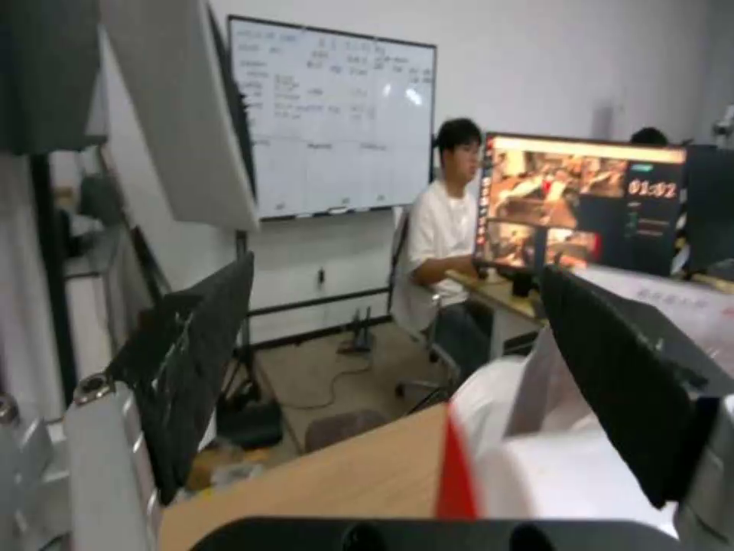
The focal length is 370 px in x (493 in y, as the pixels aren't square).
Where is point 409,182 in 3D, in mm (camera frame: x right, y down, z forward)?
(380, -621, 3289)

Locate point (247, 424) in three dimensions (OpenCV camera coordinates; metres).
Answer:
(-0.673, 0.627, 2.100)

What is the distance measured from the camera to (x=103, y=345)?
147.7 centimetres

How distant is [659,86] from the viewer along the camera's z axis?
4.588m

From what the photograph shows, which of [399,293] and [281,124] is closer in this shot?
[399,293]

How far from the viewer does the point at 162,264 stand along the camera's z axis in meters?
2.636

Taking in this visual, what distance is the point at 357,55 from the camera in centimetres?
281.4

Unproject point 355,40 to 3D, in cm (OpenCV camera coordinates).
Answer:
(-7.8, -132.3, 278.5)

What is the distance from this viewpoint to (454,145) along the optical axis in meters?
2.127

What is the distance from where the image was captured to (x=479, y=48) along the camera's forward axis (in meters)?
3.397

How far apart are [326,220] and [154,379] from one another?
306.5 centimetres

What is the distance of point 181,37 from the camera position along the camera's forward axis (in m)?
1.206

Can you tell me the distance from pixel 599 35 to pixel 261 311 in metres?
4.147

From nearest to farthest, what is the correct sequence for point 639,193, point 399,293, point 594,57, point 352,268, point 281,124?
1. point 639,193
2. point 399,293
3. point 281,124
4. point 352,268
5. point 594,57

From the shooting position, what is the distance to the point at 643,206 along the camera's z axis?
125.0 cm

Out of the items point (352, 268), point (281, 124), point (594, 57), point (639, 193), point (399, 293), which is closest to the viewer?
point (639, 193)

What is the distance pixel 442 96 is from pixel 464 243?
61.44 inches

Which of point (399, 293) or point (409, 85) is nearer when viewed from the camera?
point (399, 293)

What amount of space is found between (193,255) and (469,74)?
2.642 m

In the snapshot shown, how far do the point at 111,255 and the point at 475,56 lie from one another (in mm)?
3109

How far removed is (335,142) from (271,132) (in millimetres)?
496

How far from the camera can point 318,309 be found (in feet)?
10.523

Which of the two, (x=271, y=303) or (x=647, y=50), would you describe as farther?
(x=647, y=50)
